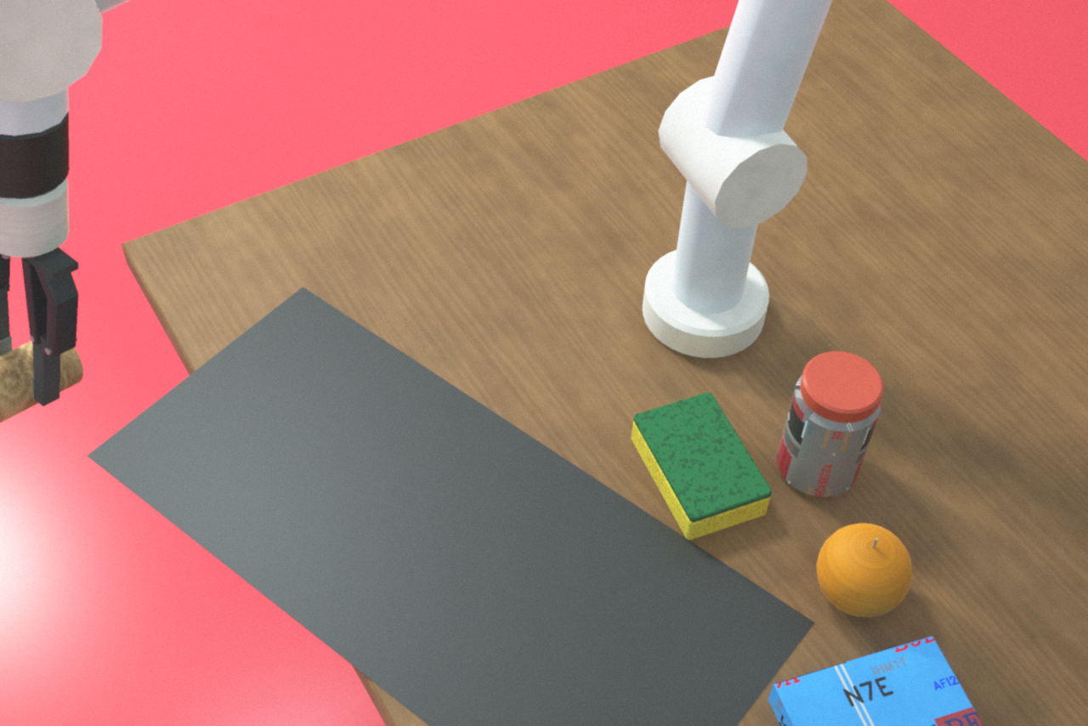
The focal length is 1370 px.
The sponge at pixel (700, 465) is at a depth of one hundred five centimetres.
Point (874, 345) is at a depth of one hundred seventeen centimetres.
The jar at pixel (830, 423) is at a depth of one hundred centimetres.
Point (846, 479) is at a depth of one hundred five centimetres.
